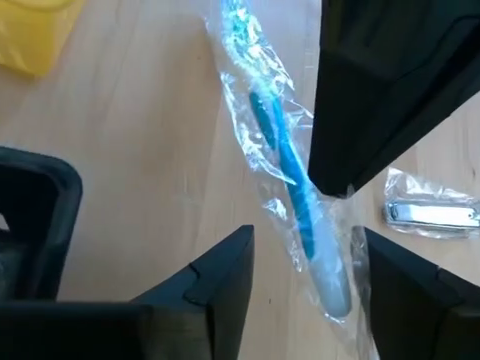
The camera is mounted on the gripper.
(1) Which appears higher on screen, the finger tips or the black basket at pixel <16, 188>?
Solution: the black basket at pixel <16, 188>
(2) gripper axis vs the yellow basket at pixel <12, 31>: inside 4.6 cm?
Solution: no
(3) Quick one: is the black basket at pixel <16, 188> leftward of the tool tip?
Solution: yes
